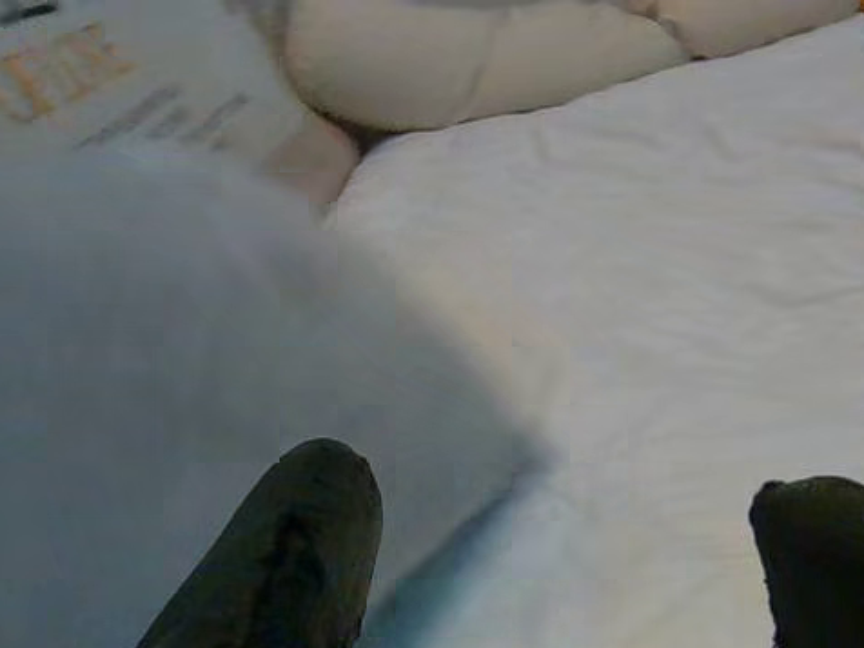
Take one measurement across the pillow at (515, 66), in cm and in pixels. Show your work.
Actual size ≈ 44.6 cm
Edge pixels: (287, 62), (653, 70)
Size in the image = √((653 - 287)² + (70 - 62)²) = 366 px
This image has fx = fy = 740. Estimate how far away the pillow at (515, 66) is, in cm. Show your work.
Distance = focal length · actual size / size in the image = 740 · 44.6 / 366 = 90.2 cm
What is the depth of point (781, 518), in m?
0.093
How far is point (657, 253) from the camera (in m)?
0.541
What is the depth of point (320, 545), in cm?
7.6
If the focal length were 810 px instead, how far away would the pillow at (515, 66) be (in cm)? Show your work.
Distance = focal length · actual size / size in the image = 810 · 44.6 / 366 = 98.7 cm
